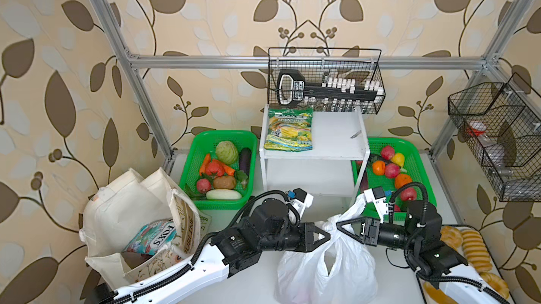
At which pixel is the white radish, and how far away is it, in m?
(214, 194), 1.034 m
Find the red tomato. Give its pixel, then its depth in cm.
(215, 166), 108.5 cm
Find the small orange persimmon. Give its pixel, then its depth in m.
(378, 166), 1.104 m
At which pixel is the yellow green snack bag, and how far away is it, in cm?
(289, 130), 78.4 cm
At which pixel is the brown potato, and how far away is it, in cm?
(220, 182), 104.5 cm
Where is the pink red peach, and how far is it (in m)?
(392, 170), 1.088 m
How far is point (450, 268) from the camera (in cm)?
55.1
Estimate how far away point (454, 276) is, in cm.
53.6
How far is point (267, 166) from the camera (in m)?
0.964
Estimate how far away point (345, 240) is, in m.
0.704
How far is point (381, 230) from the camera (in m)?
0.654
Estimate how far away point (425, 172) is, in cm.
103.2
